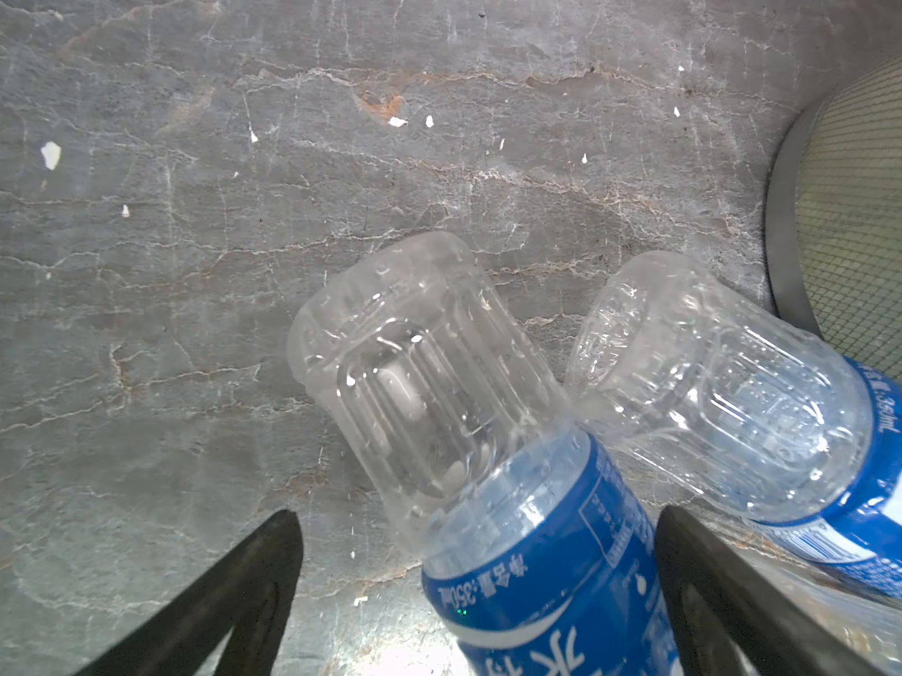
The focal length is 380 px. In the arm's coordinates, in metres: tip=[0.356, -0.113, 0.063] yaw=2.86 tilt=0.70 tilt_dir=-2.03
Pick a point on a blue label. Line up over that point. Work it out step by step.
Blue label: at (557, 609)
Where the gripper would land: (477, 538)
Gap right in the image ≈ 0.017 m
Gap up in the image ≈ -0.012 m
Image right, in the arm's axes = (cos(yaw), sin(yaw)) = (cos(2.86), sin(2.86)) = (-0.961, 0.278)
Image up, in the arm's axes = (-sin(yaw), cos(yaw)) = (-0.278, -0.961)
Move = gap right × image right + gap up × image up = 0.017 × (-0.961, 0.278) + (-0.012) × (-0.278, -0.961) = (-0.013, 0.016) m
New position = tip + move = (0.356, -0.113) + (-0.013, 0.016) = (0.343, -0.097) m
Length of the move = √((-0.013)² + 0.016²) = 0.021 m
Lined up before moving (within 0.02 m)? 0.021 ≥ 0.02, so no
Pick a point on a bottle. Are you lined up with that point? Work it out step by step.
Bottle: at (704, 388)
Where the gripper would land: (477, 538)
Gap right in the image ≈ 0.061 m
Gap up in the image ≈ 0.034 m
Image right, in the arm's axes = (cos(yaw), sin(yaw)) = (cos(2.86), sin(2.86)) = (-0.961, 0.278)
Image up, in the arm's axes = (-sin(yaw), cos(yaw)) = (-0.278, -0.961)
Move = gap right × image right + gap up × image up = 0.061 × (-0.961, 0.278) + 0.034 × (-0.278, -0.961) = (-0.068, -0.016) m
New position = tip + move = (0.356, -0.113) + (-0.068, -0.016) = (0.288, -0.129) m
Length of the move = √((-0.068)² + (-0.016)²) = 0.070 m
Lined up (within 0.02 m)? 0.070 ≥ 0.02, so no
